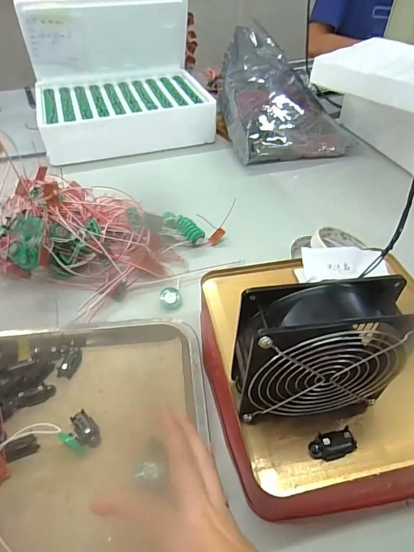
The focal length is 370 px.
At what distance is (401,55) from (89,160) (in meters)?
0.636

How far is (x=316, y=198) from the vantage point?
2.130 feet

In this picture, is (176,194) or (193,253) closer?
(193,253)

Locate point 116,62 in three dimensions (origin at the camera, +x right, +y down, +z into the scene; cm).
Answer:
(-20.8, -48.8, 84.6)

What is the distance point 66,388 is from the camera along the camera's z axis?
15.24 inches

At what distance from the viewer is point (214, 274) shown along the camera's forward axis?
425 millimetres

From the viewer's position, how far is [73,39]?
2.527ft

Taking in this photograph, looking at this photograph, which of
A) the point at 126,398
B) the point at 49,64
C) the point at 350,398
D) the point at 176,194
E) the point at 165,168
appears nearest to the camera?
the point at 350,398

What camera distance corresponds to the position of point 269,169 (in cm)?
72.0

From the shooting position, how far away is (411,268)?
0.711 meters

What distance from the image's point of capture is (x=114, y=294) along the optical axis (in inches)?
18.84

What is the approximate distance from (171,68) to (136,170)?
1.178 ft

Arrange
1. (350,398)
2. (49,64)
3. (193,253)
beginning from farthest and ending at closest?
(49,64) > (193,253) > (350,398)

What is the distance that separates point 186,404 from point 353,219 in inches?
15.82

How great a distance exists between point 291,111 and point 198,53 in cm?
198.4

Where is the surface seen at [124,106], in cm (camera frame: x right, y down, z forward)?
(-17.0, -34.9, 76.2)

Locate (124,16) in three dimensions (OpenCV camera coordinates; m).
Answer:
(-0.174, -0.548, 0.784)

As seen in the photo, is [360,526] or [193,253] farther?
[193,253]

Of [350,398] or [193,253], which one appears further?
[193,253]

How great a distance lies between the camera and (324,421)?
1.011 ft

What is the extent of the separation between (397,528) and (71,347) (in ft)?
1.174

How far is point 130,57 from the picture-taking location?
85.0 centimetres

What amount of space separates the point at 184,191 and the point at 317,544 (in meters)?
0.528
